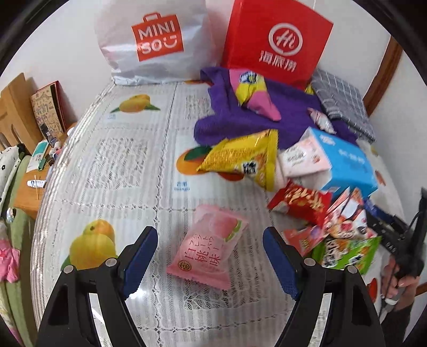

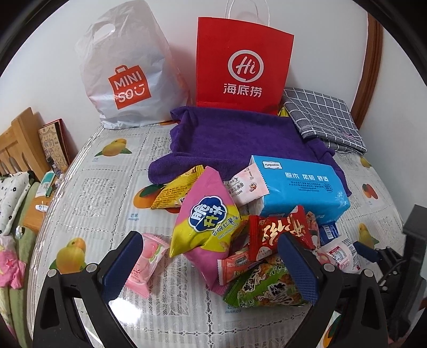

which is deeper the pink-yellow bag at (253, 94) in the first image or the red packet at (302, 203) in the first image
The pink-yellow bag
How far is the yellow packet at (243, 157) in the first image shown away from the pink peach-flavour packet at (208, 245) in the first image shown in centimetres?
Approximately 8.8 centimetres
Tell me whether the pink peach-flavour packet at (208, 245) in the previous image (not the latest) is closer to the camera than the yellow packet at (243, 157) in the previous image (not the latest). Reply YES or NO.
YES
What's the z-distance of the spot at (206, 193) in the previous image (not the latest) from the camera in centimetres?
Approximately 17.3 centimetres
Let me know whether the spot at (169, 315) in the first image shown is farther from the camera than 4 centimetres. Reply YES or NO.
YES
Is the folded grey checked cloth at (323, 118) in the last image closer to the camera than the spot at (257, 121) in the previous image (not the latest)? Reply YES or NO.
NO
